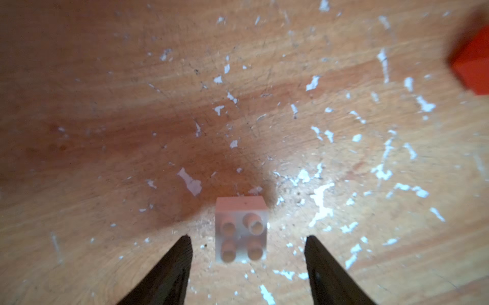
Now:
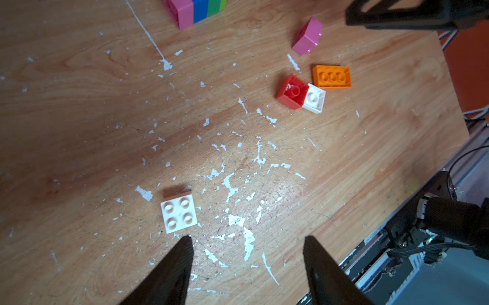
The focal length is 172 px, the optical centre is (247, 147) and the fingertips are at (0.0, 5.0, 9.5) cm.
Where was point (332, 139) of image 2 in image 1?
out of view
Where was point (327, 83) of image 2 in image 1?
out of view
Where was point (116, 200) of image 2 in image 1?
[147, 182]
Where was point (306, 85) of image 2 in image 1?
out of view
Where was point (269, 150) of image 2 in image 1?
[401, 159]
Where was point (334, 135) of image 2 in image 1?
out of view
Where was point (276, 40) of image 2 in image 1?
out of view
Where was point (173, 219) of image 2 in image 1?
[231, 242]
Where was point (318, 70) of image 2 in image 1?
out of view
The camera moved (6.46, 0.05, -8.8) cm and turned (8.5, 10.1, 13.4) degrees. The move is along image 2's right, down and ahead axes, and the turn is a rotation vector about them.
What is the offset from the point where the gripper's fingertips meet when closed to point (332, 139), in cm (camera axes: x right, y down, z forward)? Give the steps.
Same point in image 1: out of view, so can't triangulate
Estimated depth ≈ 27.0 cm
Right of the camera ≈ 13.4 cm
Down from the camera ≈ -1.1 cm
Offset = (right, down, depth) − fingertips = (13.4, -1.1, 27.0) − (0.0, 5.0, 9.5) = (13.4, -6.1, 17.5) cm
If I closed now, would that point be between the fingertips? no
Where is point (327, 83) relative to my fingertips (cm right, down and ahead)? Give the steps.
Same point in image 1: out of view, so can't triangulate
Estimated depth ≈ 26.3 cm
Right of the camera ≈ 12.3 cm
Down from the camera ≈ -9.3 cm
Offset = (right, down, depth) − fingertips = (12.3, -9.3, 26.3) − (0.0, 5.0, 9.5) = (12.3, -14.3, 16.8) cm
If I closed now, would that point be between the fingertips? no
